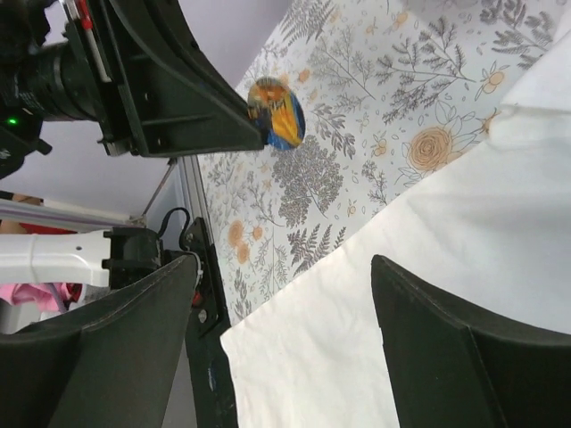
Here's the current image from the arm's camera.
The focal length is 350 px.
The point at column 501, row 163 is at a depth of 0.254 meters.
The camera sees the point at column 233, row 364 at a depth of 0.449 meters.
Of the point at column 103, row 245 and the point at column 538, row 307, nearest the camera position is the point at column 538, row 307.
The camera is separated from the point at column 101, row 37 by 0.196 meters.
